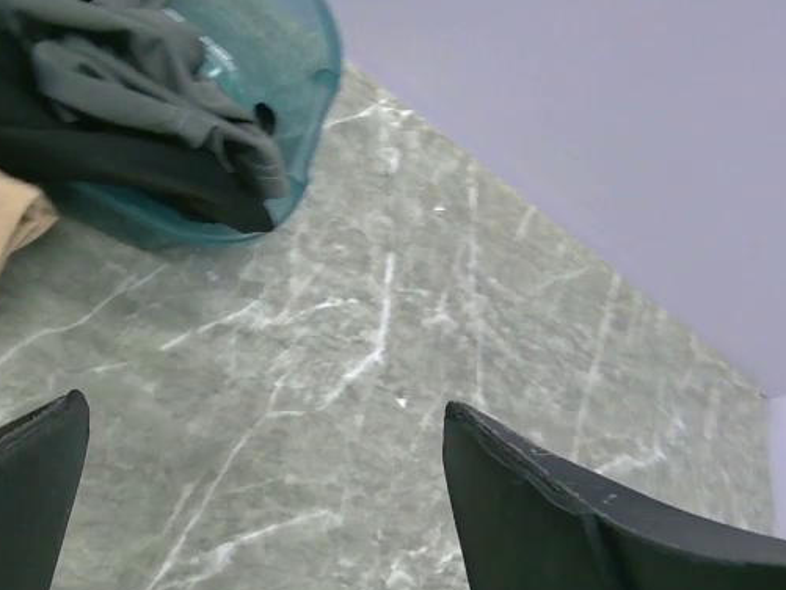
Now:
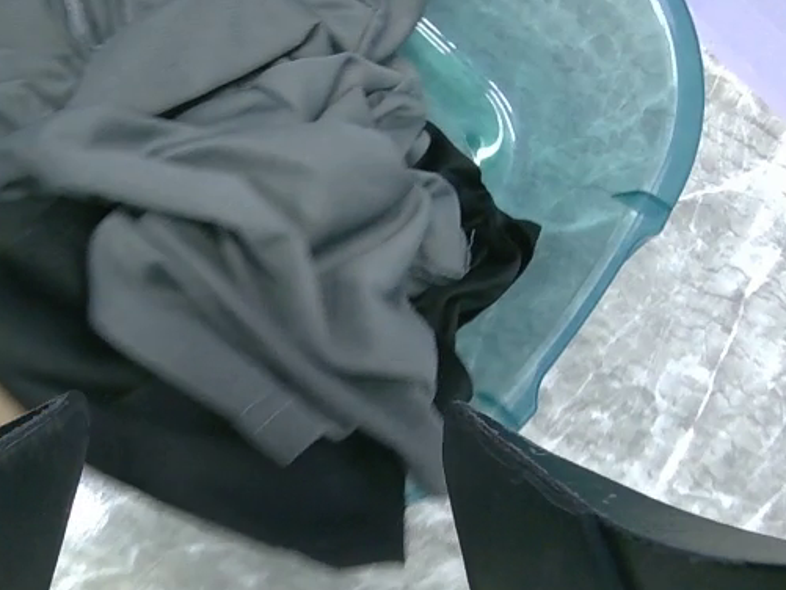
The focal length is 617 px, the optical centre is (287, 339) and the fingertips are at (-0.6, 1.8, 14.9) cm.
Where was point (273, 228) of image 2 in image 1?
[155, 33]
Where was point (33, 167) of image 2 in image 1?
out of view
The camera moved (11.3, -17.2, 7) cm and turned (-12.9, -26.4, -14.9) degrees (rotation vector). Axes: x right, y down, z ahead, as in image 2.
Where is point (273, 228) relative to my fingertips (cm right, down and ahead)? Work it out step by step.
Match in image 1: (155, 33)
Lens distortion: small
Without the rotation = (155, 33) rotated by (12.9, 26.4, 14.9) degrees = (569, -174)
Shift in y = -174 - 228 = -402 px
Pixels from centre = -174 - 339 = -513 px
Depth = (focal length * move down - pixels from centre * move ahead) / shift = (617 * (-17.2) - (-513) * 7) / (-402) = (-10612.4 - (-3591)) / (-402) = -7021.4 / (-402) = 17.5 cm
Right of the camera = (x - centre x) * depth / focal length = (273 - 287) * 17.5 / 617 = -0.4 cm
Down from the camera = (y - centre y) * depth / focal length = (228 - 339) * 17.5 / 617 = -3.1 cm
Offset = (right, down, depth) - fingertips = (-0.4, -3.1, 17.5) - (-0.6, 1.8, 14.9) = (0.2, -4.9, 2.6) cm
Is that point where the fingertips would close? no
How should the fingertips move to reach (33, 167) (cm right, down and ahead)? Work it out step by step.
Match in image 1: out of view, so can't triangulate
Estimated depth: about 17.8 cm
Right of the camera = (x - centre x) * depth / focal length = (33 - 287) * 17.8 / 617 = -7.3 cm
Down from the camera = (y - centre y) * depth / focal length = (167 - 339) * 17.8 / 617 = -5.0 cm
Offset = (right, down, depth) - fingertips = (-7.3, -5.0, 17.8) - (-0.6, 1.8, 14.9) = (-6.7, -6.8, 2.9) cm
Is that point where the fingertips would close? no
